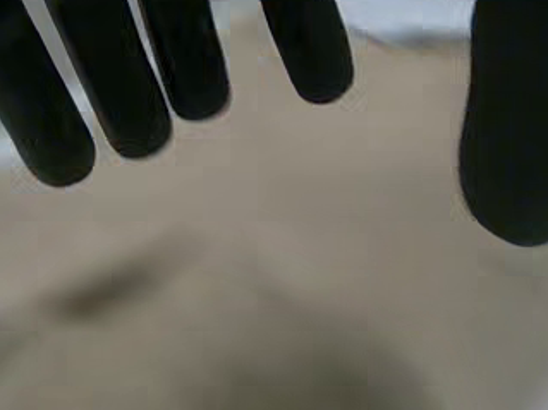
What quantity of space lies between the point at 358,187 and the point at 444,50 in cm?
17.3

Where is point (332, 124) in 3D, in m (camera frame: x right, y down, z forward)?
(0.038, -0.053, 0.444)

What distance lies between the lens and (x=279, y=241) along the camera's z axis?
35.2cm

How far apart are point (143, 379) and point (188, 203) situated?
0.468ft

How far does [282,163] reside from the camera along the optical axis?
42.0 centimetres

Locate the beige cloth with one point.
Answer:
[174,402]

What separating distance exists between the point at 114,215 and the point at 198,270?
0.346 ft

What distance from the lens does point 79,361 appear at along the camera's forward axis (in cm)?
31.6

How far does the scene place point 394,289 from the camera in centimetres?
29.9

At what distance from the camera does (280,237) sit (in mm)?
353

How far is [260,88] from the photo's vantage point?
539mm

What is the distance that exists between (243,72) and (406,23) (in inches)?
5.61

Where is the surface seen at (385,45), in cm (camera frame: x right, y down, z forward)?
(8.7, -12.5, 52.9)

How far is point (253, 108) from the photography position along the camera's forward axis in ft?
1.66

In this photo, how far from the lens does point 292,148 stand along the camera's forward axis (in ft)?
1.42
